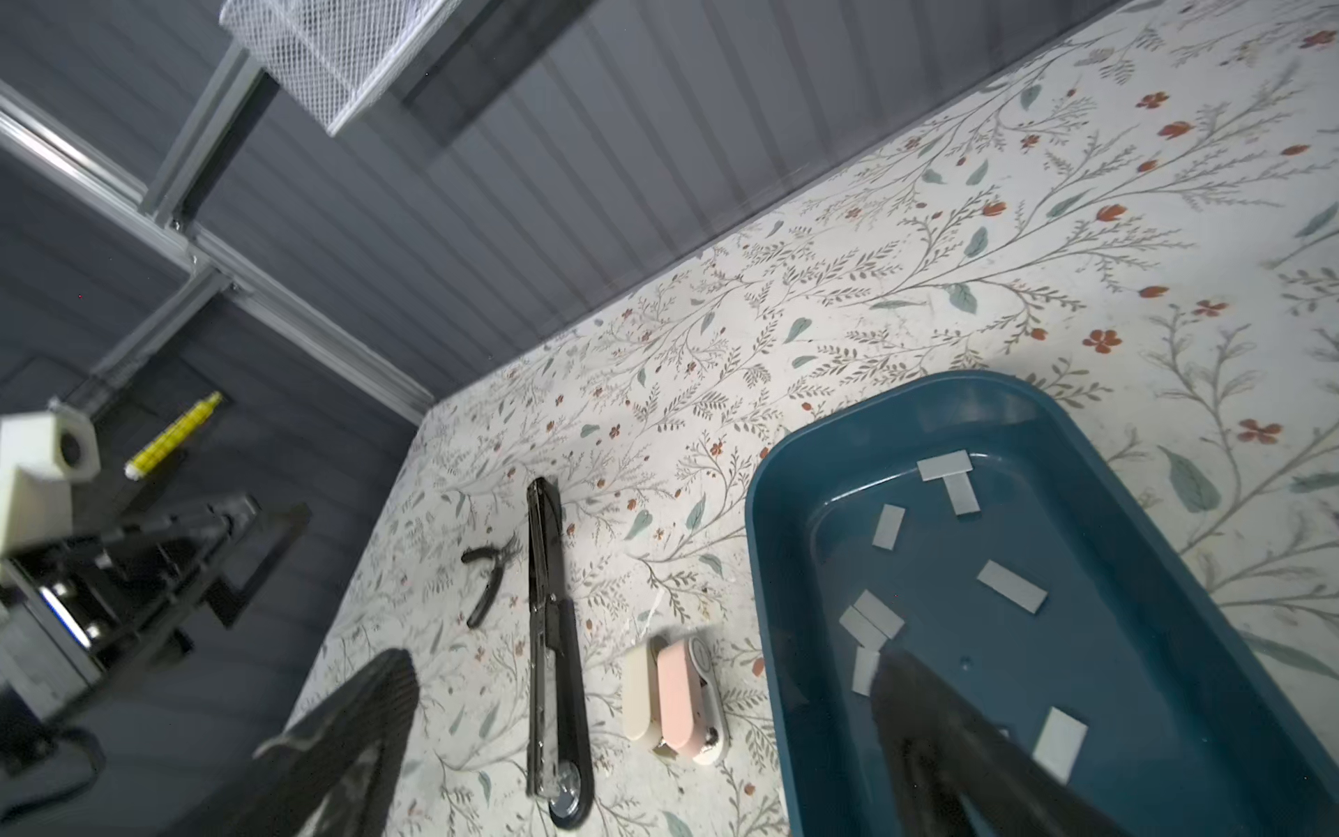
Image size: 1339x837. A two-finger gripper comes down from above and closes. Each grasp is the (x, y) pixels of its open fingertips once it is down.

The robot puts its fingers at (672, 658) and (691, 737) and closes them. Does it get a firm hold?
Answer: No

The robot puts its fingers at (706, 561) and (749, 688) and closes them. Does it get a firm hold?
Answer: No

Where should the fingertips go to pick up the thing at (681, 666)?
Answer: [[666, 628], [699, 779]]

